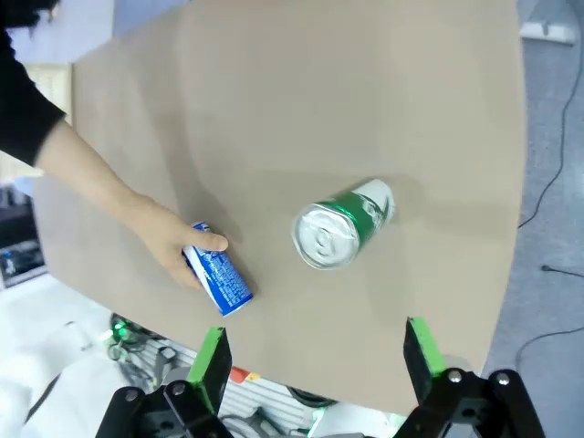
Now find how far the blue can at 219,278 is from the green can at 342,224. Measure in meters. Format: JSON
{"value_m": 0.259}

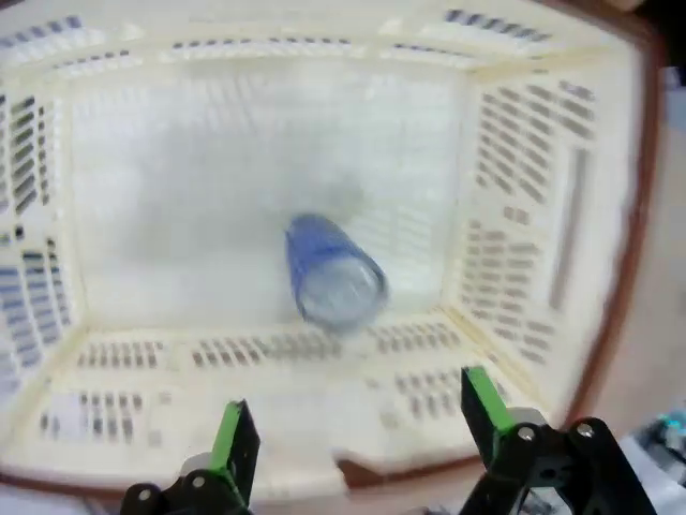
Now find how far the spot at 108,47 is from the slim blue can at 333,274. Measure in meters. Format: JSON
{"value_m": 0.198}

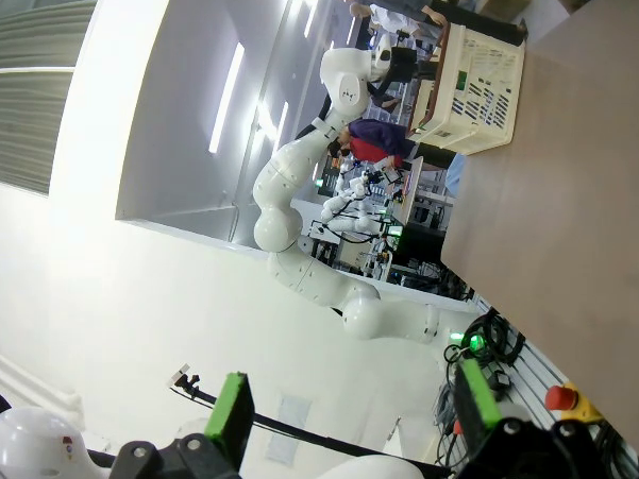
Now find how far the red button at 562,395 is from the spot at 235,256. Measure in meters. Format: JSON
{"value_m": 1.726}

